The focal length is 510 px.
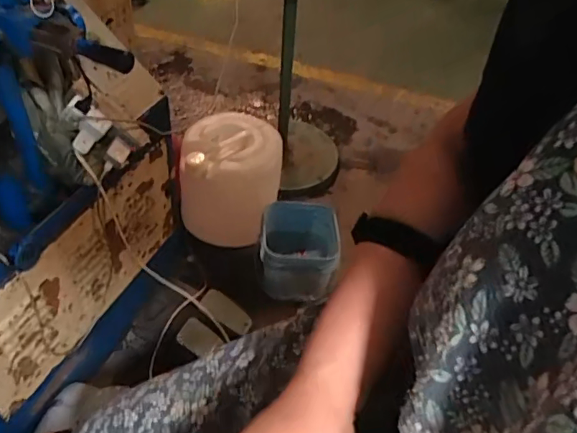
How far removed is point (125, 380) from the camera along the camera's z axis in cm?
128.6

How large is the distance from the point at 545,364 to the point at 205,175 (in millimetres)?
1241

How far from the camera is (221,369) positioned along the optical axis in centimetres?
52.6

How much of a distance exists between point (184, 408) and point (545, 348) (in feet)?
1.215

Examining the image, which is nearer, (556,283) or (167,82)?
(556,283)

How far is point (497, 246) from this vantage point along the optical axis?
0.857ft

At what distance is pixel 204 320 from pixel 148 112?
561 mm

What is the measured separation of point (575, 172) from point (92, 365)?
1.260 metres

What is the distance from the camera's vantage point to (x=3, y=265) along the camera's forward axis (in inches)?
30.06

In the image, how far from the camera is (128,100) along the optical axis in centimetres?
97.4

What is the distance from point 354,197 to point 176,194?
31.91 inches

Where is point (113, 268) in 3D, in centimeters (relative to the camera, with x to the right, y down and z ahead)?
(-38.4, 11.4, 107.3)

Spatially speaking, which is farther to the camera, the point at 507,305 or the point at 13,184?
the point at 13,184

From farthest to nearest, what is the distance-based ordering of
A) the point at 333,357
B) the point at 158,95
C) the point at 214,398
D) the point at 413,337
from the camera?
the point at 158,95
the point at 214,398
the point at 333,357
the point at 413,337

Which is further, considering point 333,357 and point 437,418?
point 333,357

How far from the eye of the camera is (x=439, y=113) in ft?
7.427

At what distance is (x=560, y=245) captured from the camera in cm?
24.0

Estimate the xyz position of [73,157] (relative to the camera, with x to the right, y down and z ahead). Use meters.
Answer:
(-0.407, -0.111, 0.902)

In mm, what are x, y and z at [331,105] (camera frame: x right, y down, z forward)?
(179, -499, 2292)

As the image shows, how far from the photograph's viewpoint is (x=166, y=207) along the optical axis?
1207 millimetres

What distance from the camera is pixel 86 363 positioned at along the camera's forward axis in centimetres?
125.3

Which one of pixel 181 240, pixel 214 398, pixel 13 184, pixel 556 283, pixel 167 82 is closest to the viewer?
pixel 556 283

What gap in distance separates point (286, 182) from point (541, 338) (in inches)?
63.31
